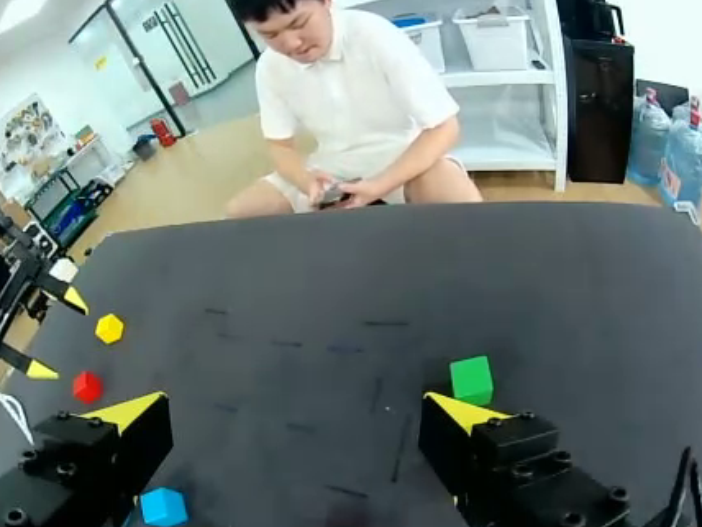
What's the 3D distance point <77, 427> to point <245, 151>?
3191 mm.

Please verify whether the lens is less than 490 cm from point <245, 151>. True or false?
True.

